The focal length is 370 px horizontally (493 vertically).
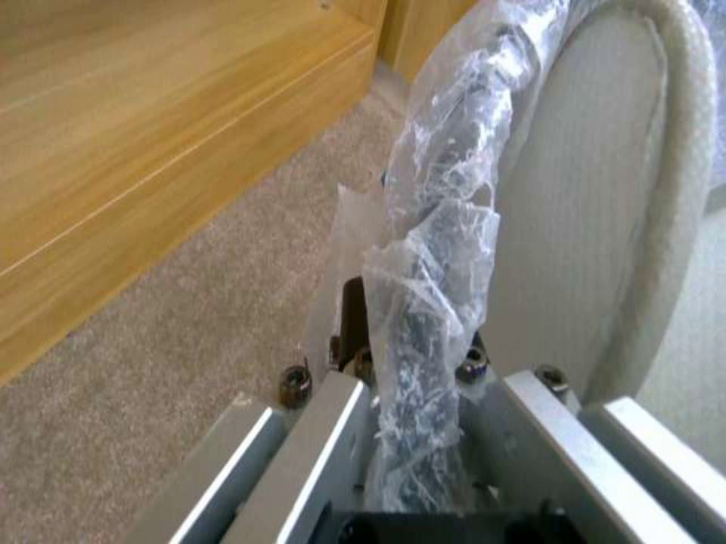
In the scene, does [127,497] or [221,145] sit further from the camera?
[221,145]

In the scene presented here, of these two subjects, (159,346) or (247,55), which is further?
(247,55)

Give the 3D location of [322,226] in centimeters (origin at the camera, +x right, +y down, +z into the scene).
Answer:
(-4.4, -4.3, 43.0)

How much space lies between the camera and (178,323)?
1.100 feet

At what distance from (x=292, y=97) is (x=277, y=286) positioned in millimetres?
162

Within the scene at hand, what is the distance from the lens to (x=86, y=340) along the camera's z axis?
0.305 m

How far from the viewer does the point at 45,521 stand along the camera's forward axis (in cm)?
24.5

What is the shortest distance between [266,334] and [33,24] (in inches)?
11.90

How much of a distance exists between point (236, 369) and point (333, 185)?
0.213 m

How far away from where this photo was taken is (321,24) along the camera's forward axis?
0.466 meters

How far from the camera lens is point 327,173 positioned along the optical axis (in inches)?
18.46

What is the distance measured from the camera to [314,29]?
1.494ft

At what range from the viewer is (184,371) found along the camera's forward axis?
1.047ft

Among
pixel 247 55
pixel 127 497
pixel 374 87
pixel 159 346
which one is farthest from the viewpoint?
pixel 374 87

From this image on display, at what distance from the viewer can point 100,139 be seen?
30.2cm

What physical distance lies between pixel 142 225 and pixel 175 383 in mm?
108

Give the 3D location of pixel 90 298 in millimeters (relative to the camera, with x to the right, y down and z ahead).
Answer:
(-226, 14, 306)

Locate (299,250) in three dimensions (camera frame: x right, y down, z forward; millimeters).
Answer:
(-68, -21, 407)

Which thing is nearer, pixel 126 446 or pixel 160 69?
pixel 126 446

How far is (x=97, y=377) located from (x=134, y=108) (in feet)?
0.580

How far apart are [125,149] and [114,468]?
19.0 centimetres

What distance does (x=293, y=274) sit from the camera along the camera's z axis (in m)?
0.391

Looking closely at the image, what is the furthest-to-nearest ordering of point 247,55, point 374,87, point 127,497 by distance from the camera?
point 374,87 > point 247,55 > point 127,497
